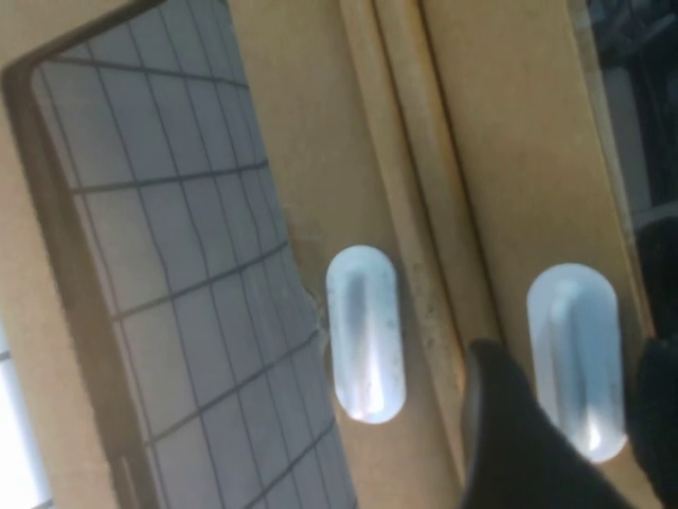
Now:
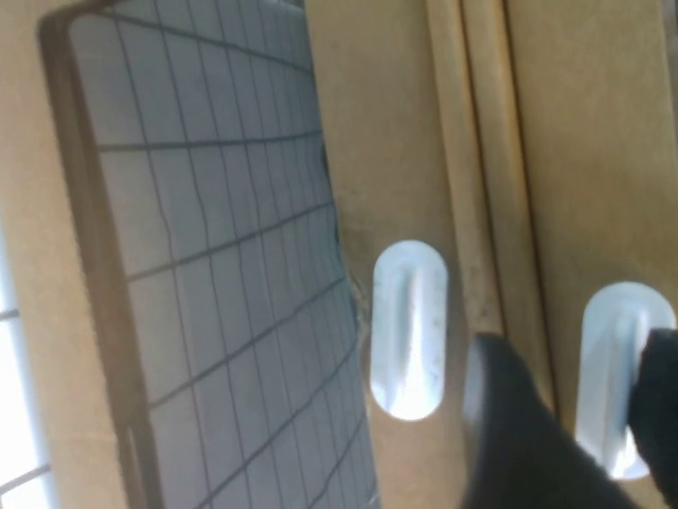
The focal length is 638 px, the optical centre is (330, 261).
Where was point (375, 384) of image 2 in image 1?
[339, 389]
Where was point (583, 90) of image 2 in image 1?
[500, 80]
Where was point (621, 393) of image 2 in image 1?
[569, 376]
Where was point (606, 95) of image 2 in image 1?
[523, 82]
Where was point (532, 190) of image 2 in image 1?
[466, 183]
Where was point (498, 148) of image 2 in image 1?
[426, 146]
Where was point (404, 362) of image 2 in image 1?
[364, 365]
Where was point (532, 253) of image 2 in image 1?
[473, 245]
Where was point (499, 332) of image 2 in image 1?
[449, 326]
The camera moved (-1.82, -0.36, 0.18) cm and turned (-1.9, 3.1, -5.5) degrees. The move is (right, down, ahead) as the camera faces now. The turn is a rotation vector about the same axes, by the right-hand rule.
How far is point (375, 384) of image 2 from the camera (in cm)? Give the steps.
Same point in image 1: (339, 389)
Lens distortion: small
With the camera's turn undone = (339, 389) rotated by (1.9, -3.1, 5.5) degrees = (293, 366)
Shift in x = 293 - 375 = -82 px
Pixels from centre = 293 - 330 = -37 px
Depth = (focal length * move right - pixels from centre * move ahead) / shift = (638 * (-1.82) - (-37) * 0.18) / (-82) = (-1161.16 - (-6.66)) / (-82) = -1154.5 / (-82) = 14.1 cm
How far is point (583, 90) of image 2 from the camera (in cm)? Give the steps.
Same point in image 1: (500, 80)
Lens distortion: small
With the camera's turn undone = (500, 80) rotated by (1.9, -3.1, 5.5) degrees = (482, 75)
Shift in x = 482 - 583 = -101 px
Pixels from centre = 482 - 330 = 152 px
Depth = (focal length * move right - pixels from centre * move ahead) / shift = (638 * (-1.82) - 152 * 0.18) / (-101) = (-1161.16 - 27.36) / (-101) = -1188.52 / (-101) = 11.8 cm
